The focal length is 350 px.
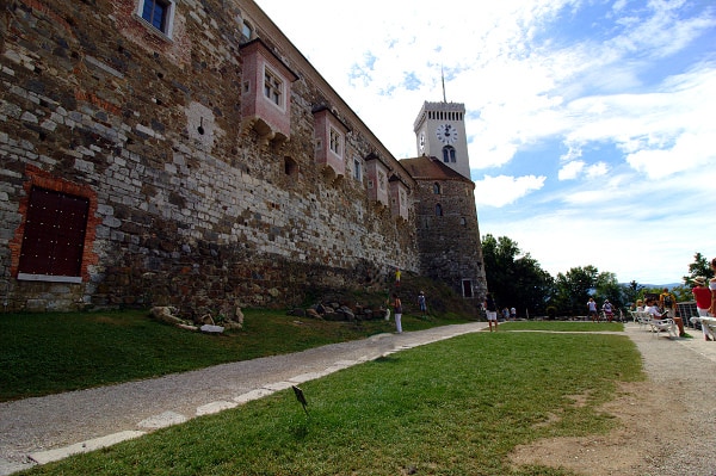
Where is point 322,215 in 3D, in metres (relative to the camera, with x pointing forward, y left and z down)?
(19.38, 1.93, -1.24)

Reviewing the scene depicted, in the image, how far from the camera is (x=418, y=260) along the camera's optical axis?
115 feet

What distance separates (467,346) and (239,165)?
10512 mm

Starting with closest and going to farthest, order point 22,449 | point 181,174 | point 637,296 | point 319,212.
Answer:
1. point 22,449
2. point 181,174
3. point 319,212
4. point 637,296

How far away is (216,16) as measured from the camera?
1373 centimetres

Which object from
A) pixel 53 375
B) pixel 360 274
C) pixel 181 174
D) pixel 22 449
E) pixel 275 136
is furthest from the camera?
pixel 360 274

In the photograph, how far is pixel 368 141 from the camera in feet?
90.0

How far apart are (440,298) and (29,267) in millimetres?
25380

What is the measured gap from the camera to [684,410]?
13.4 ft

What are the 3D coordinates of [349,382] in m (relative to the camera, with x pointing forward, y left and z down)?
(5.66, 0.14, 2.31)

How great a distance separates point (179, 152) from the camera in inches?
454

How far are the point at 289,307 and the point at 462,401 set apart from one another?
1146 centimetres

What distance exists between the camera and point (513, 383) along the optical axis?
5375mm

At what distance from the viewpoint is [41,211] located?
809cm

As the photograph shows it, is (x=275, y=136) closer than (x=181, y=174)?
No

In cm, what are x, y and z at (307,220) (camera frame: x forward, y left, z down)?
(1780, 255, -90)

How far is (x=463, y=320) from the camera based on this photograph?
25.5 m

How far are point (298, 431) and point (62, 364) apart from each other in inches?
192

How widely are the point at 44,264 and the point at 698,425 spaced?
454 inches

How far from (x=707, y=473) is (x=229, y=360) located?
24.1 feet

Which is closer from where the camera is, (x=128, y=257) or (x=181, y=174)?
(x=128, y=257)

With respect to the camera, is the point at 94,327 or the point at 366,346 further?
the point at 366,346

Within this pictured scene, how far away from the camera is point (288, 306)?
15.2 metres
